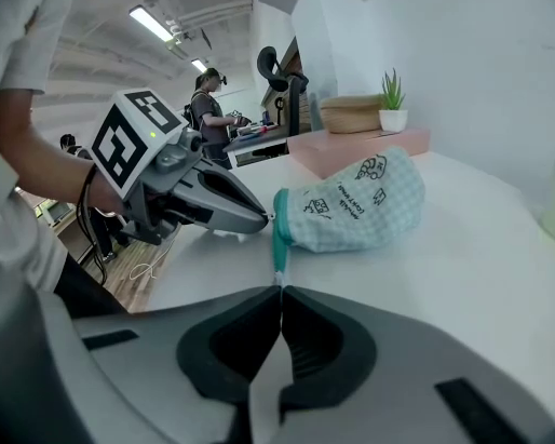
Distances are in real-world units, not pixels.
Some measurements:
Please give distance of the spot at (247, 103) from the spot at (241, 72). 85.0 centimetres
The spot at (247, 103) is how far from the camera? 375.8 centimetres
How far away from the viewer does the spot at (341, 250) sit? 15.3 centimetres
Estimate the distance between the camera and the spot at (271, 355). 9.9 centimetres
What is the distance between the camera and the spot at (241, 72)? 326.9 centimetres
the depth at the spot at (405, 205)? 13.3 centimetres
